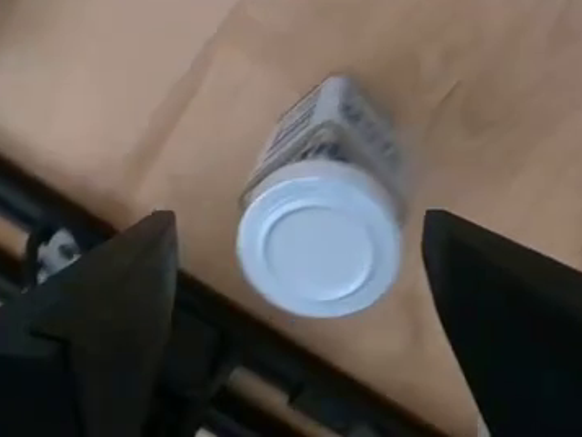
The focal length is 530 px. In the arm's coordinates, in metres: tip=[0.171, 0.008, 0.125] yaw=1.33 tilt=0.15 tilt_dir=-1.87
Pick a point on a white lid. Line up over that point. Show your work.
White lid: pixel (320, 235)
Going straight down, the gripper lands at: (305, 168)
Gap right in the image: about 0.005 m
Gap up in the image: about -0.016 m
Image right, in the arm's axes = (cos(yaw), sin(yaw)) = (cos(1.33), sin(1.33)) = (0.238, 0.971)
Image up, in the arm's axes = (-sin(yaw), cos(yaw)) = (-0.971, 0.238)
Move = gap right * image right + gap up * image up = 0.005 * (0.238, 0.971) + (-0.016) * (-0.971, 0.238) = (0.017, 0.001) m
Target = tip + move = (0.171, 0.008) + (0.017, 0.001) = (0.188, 0.009) m
Length of the move = sqrt(0.017^2 + 0.001^2) = 0.017 m
Already lined up (within 0.02 m)? 0.017 < 0.02, so yes
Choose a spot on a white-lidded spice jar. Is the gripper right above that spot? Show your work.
White-lidded spice jar: pixel (325, 194)
Going straight down, the gripper lands at: (305, 168)
Gap right in the image: about 0.005 m
Gap up in the image: about -0.005 m
Image right, in the arm's axes = (cos(yaw), sin(yaw)) = (cos(1.33), sin(1.33)) = (0.238, 0.971)
Image up, in the arm's axes = (-sin(yaw), cos(yaw)) = (-0.971, 0.238)
Move = gap right * image right + gap up * image up = 0.005 * (0.238, 0.971) + (-0.005) * (-0.971, 0.238) = (0.006, 0.004) m
Target = tip + move = (0.171, 0.008) + (0.006, 0.004) = (0.177, 0.012) m
Length of the move = sqrt(0.006^2 + 0.004^2) = 0.007 m
Lined up (within 0.02 m)? 0.007 < 0.02, so yes
